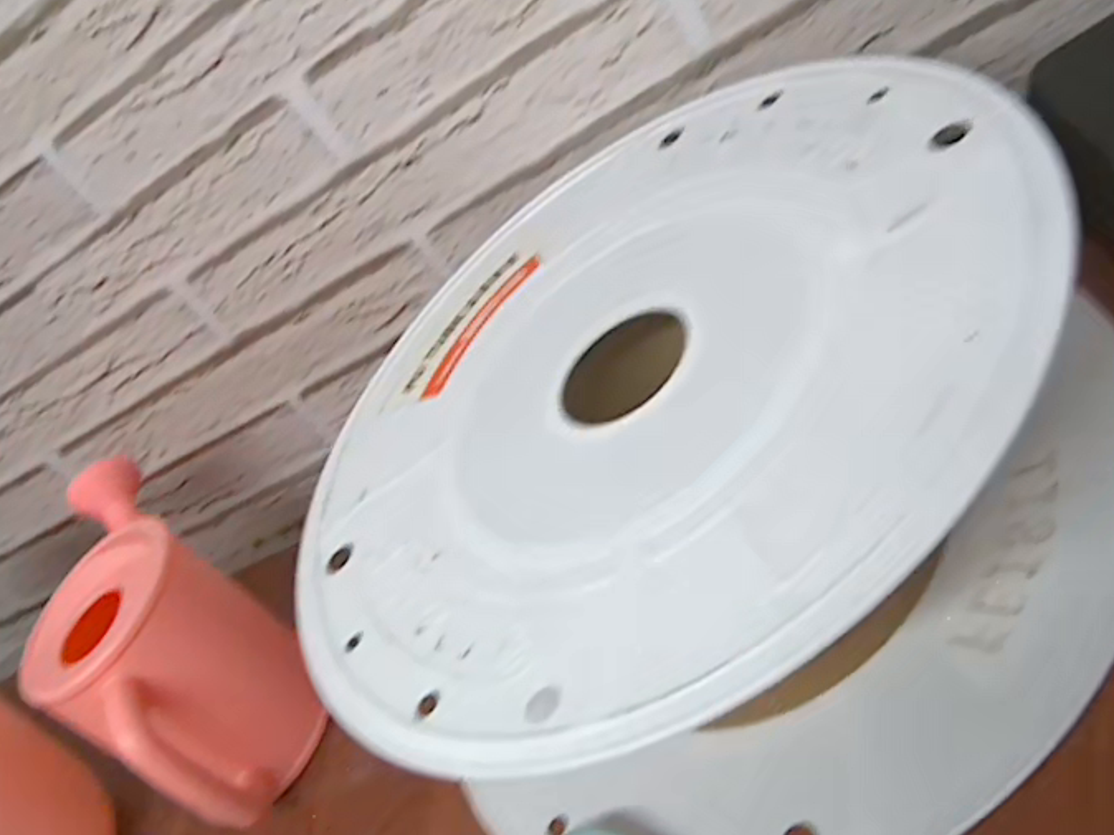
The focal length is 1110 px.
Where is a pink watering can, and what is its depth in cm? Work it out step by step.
Position in the image: (159, 663)
Opposite edges: (71, 573), (277, 794)
Span in the image = √((277 − 71)² + (794 − 573)²) = 302 px
Actual span ≈ 13.9 cm
Distance = focal length × actual span ÷ span in the image = 1110 × 13.9 ÷ 302 = 51.1 cm
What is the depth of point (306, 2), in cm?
50.3
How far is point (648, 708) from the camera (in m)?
0.30
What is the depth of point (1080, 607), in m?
0.35
